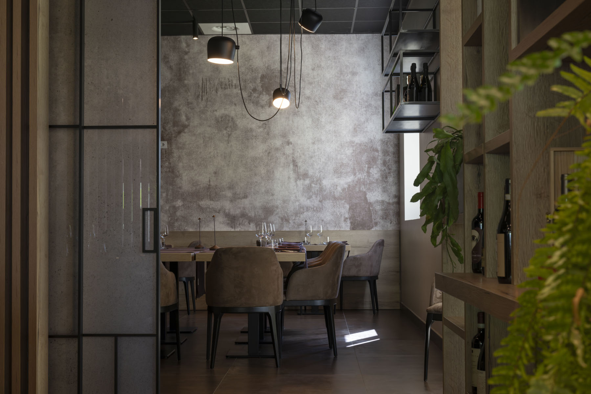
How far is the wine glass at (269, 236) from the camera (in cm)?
735.2
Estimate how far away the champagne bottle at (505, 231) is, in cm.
243.1
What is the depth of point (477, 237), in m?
2.897
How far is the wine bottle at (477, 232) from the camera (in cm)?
293.4
